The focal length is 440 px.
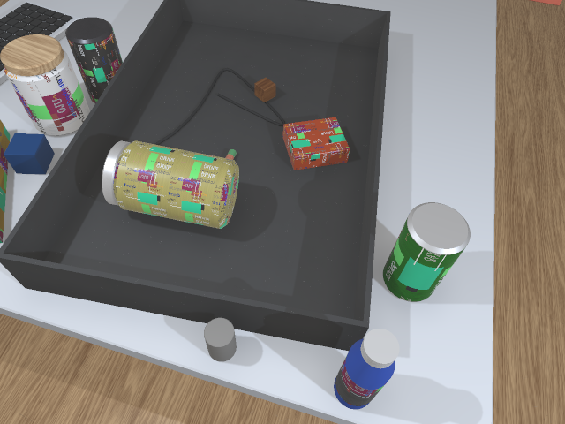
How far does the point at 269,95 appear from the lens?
2.393ft

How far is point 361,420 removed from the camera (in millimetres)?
458

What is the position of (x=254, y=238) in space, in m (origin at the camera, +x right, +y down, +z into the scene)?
(-0.037, 0.036, 0.580)

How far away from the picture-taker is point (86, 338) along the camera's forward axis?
0.51 meters

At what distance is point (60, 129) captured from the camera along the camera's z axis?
66.3 cm

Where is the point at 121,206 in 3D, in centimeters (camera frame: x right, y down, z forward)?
(-19.9, -0.7, 54.2)

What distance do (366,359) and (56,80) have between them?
0.55 m

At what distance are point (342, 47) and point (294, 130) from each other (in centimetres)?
28.1

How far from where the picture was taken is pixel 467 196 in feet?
2.10

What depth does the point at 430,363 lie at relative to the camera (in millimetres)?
496

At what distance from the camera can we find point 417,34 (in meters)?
0.88

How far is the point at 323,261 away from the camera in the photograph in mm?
565

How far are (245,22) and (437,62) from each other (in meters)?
0.37

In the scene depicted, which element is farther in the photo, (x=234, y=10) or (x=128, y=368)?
(x=128, y=368)

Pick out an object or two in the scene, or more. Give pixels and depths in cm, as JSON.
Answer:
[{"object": "block", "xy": [265, 89], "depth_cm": 71.3}, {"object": "can", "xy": [94, 53], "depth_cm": 63.8}, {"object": "cylinder", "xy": [220, 339], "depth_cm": 45.2}, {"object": "box", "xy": [315, 143], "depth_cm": 64.7}]

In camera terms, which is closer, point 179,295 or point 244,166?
point 179,295

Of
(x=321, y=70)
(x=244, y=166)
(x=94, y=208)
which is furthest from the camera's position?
(x=321, y=70)

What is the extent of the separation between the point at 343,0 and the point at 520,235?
1.03 m
